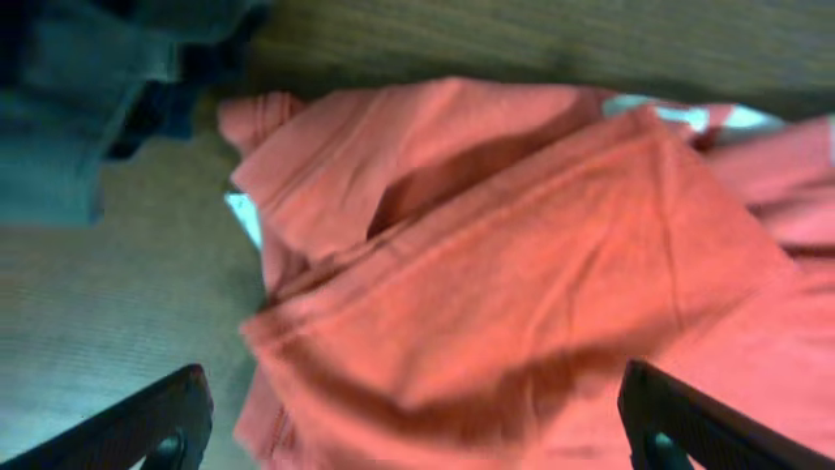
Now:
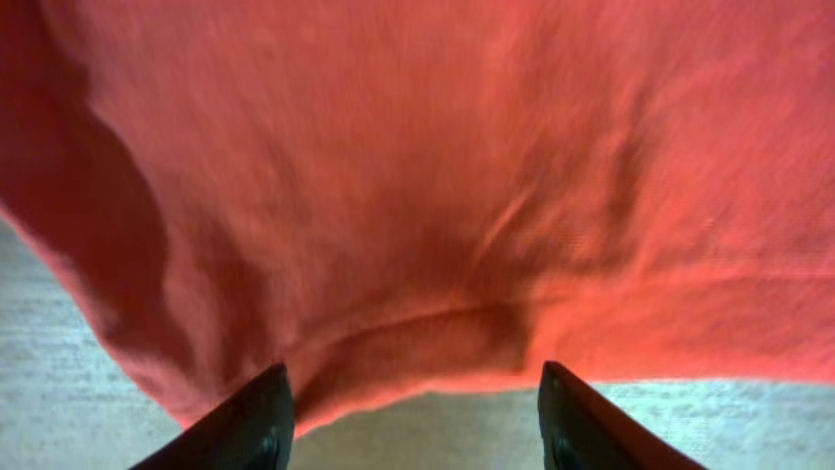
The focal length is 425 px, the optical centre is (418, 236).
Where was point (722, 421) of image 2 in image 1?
out of view
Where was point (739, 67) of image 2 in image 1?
out of view
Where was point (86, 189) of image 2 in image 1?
out of view
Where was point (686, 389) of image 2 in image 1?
out of view
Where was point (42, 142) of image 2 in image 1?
out of view
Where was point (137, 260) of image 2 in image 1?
out of view
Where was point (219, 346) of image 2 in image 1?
out of view
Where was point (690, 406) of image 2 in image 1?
out of view
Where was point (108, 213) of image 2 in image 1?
out of view
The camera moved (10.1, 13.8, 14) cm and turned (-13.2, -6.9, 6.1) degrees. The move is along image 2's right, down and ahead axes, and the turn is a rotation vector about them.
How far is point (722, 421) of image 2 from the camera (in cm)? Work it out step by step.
In image 1: out of view, so can't triangulate
Estimated depth: about 12.5 cm
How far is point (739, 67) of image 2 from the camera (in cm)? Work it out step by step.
In image 1: out of view, so can't triangulate
Estimated depth: about 9.1 cm
